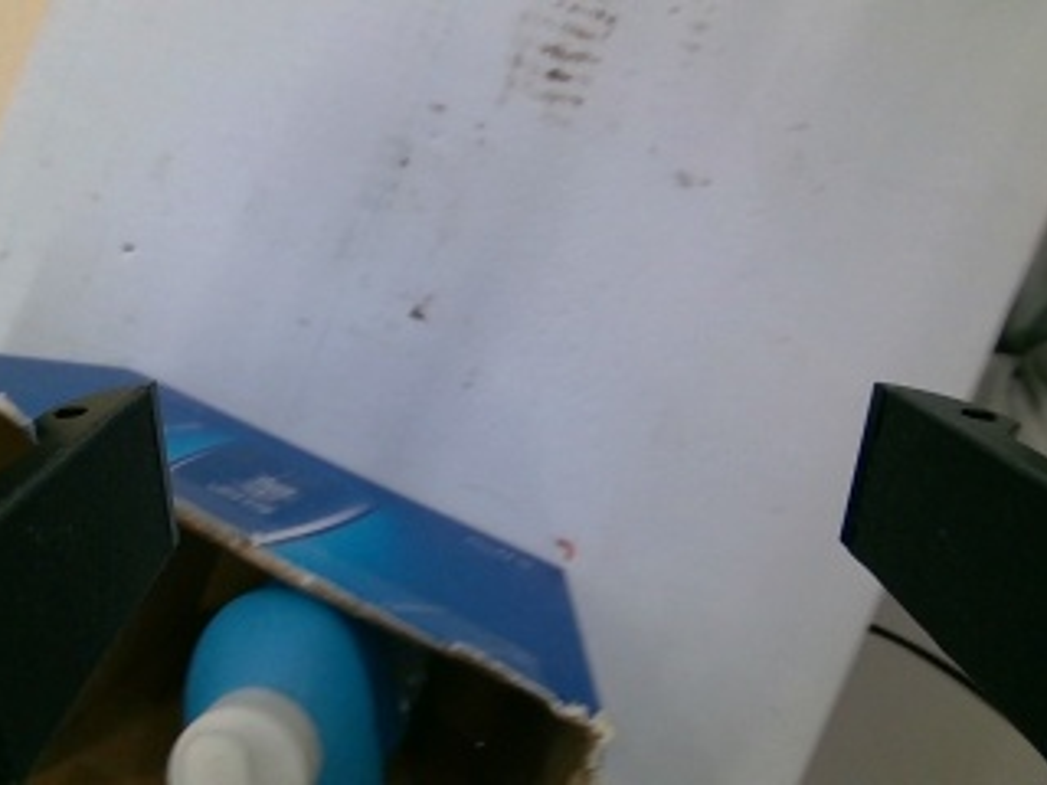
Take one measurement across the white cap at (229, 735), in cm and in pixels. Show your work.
Actual size ≈ 3.0 cm
Edges: (181, 735), (315, 735)
Apparent size = 315 - 181 = 134 px
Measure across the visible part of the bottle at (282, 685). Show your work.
Actual size ≈ 5.4 cm
Edges: (188, 685), (390, 685)
Apparent size = 390 - 188 = 202 px
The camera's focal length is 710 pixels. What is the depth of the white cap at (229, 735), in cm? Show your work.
Distance from the camera = focal length × actual size / apparent size = 710 × 3.0 / 134 = 15.9 cm
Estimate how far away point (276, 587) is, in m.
0.199
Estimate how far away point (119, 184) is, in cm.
36.6
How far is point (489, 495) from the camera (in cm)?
35.0
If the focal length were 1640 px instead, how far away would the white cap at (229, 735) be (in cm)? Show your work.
Distance from the camera = focal length × actual size / apparent size = 1640 × 3.0 / 134 = 36.7 cm
